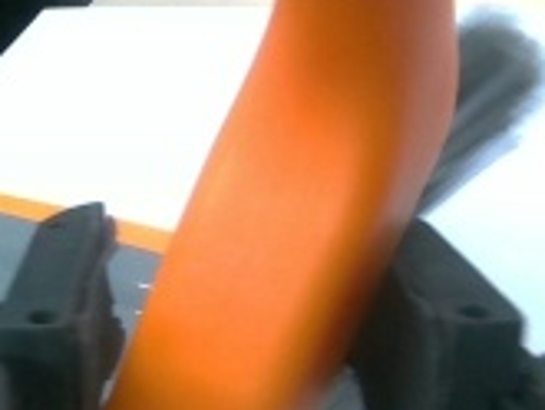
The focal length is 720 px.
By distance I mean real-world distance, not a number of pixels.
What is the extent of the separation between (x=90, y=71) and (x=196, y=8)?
0.076 m

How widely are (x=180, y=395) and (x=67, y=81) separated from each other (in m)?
0.377

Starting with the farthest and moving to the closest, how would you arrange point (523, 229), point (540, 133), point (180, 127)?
1. point (180, 127)
2. point (540, 133)
3. point (523, 229)

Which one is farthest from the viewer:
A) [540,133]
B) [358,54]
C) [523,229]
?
[540,133]

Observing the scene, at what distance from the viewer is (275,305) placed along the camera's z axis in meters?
0.082

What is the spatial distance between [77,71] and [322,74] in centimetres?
38.0

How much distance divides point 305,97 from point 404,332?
2.9 centimetres

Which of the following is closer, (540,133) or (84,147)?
(540,133)

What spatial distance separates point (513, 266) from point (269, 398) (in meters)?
0.192

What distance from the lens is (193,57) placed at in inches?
15.95

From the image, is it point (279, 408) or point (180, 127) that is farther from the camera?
point (180, 127)

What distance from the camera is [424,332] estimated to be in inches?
3.12

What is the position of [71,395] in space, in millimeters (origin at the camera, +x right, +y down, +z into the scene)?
(-22, 20, 74)

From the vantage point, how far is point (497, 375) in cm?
7.9

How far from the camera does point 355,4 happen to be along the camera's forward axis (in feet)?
0.248

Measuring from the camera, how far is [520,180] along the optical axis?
0.925ft

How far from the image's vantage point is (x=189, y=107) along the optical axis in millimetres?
372

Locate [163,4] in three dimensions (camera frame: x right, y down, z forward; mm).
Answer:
(-77, -140, 498)

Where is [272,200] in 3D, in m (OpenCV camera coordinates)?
(0.000, -0.001, 0.083)

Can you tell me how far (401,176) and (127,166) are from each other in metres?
0.281

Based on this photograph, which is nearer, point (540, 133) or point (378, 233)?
point (378, 233)

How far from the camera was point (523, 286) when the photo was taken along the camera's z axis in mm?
250

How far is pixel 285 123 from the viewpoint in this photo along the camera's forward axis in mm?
82
